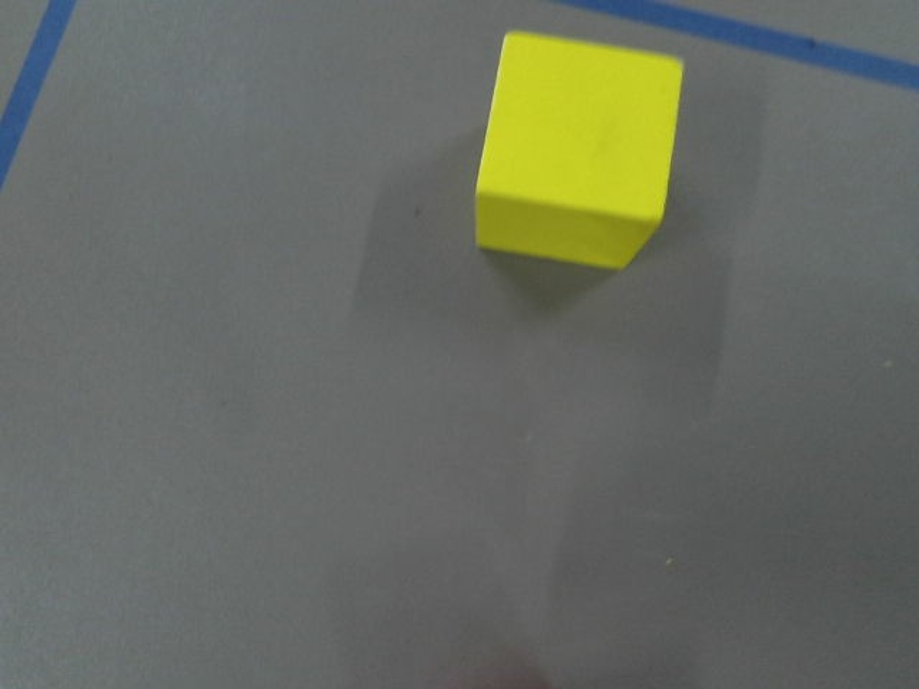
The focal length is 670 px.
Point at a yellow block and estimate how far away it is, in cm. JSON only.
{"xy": [582, 122], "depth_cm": 18.2}
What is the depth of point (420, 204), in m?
0.232
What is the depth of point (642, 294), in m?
0.224
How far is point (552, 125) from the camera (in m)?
0.182
